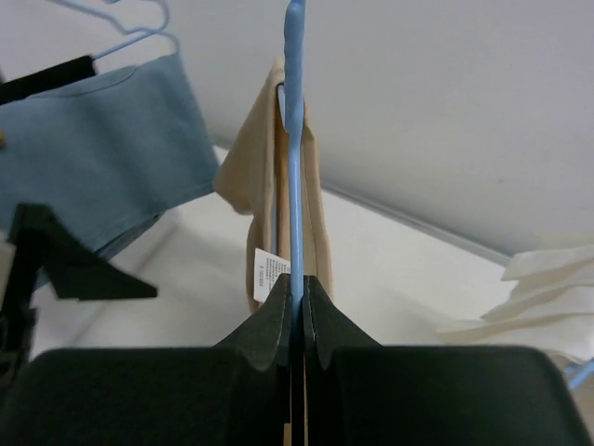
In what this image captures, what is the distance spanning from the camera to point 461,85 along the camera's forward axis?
596mm

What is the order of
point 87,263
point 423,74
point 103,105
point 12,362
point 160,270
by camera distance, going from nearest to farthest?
point 12,362, point 87,263, point 103,105, point 423,74, point 160,270

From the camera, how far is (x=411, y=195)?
2.617ft

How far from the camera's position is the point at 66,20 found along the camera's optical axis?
0.617 m

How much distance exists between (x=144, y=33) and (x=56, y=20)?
0.600 feet

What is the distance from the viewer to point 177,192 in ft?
1.575

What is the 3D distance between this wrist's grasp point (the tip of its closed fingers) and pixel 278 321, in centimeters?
5.7

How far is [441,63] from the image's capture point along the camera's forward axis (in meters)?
0.588

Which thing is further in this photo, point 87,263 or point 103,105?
point 103,105

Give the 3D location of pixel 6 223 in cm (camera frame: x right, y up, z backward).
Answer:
(-26.8, 0.4, -32.6)

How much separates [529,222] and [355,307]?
0.382 m

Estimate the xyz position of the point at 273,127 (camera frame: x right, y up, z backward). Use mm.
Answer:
(-17, 55, -202)

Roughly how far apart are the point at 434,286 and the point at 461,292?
0.050 m

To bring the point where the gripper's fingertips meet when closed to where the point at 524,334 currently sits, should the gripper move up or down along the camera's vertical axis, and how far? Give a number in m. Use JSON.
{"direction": "down", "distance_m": 0.059}

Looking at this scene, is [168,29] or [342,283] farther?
[168,29]

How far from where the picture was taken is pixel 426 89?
629mm

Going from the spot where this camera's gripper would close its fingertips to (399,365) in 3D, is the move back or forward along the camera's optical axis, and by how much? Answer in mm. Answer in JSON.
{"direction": "back", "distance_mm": 117}

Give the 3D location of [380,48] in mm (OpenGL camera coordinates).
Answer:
(132, 305, -618)

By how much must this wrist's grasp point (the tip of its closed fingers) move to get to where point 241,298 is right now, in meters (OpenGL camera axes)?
(-0.108, -0.105, -0.503)

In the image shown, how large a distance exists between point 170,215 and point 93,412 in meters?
0.752

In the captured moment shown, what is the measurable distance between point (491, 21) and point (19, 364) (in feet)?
2.140

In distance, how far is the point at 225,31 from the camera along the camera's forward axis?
2.456 feet

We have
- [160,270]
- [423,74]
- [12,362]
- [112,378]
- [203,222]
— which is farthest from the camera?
[203,222]

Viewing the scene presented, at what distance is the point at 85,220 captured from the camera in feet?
1.281

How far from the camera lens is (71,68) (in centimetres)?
37.3

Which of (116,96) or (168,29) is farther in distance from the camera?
(168,29)

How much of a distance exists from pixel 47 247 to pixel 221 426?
270mm
